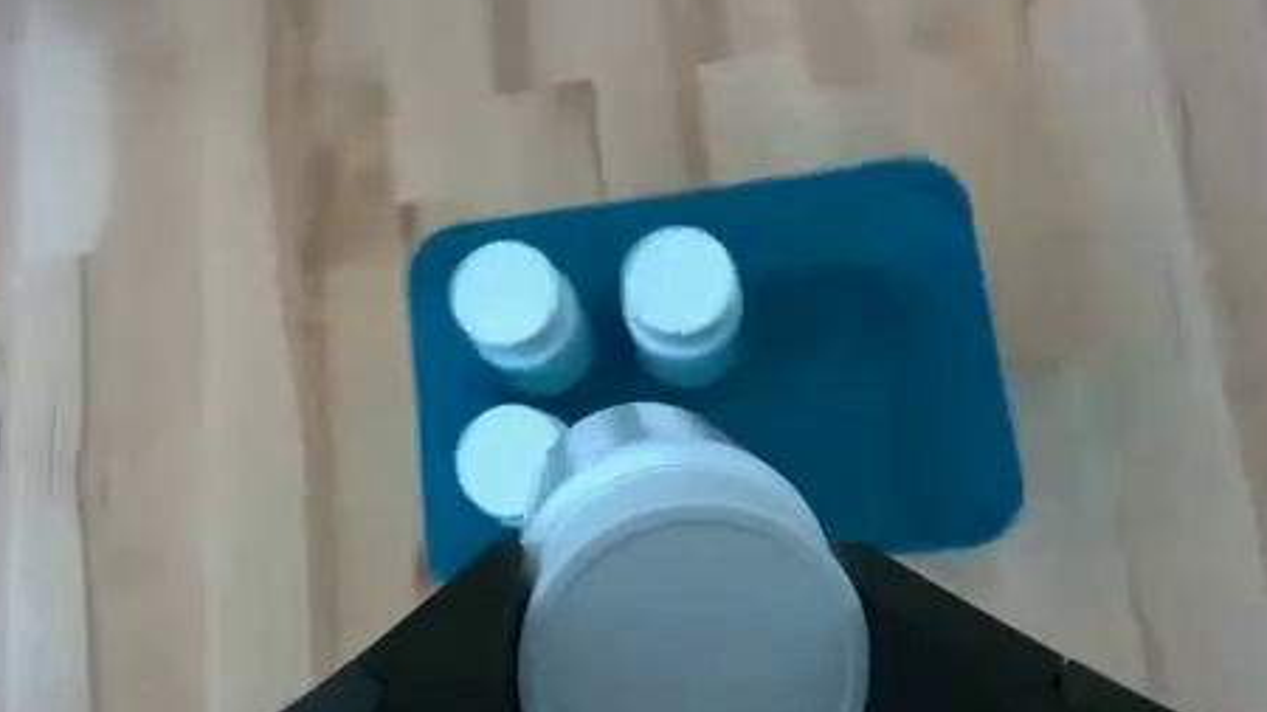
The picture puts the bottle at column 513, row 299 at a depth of 0.300 metres.
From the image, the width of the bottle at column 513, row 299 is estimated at 0.037 metres.
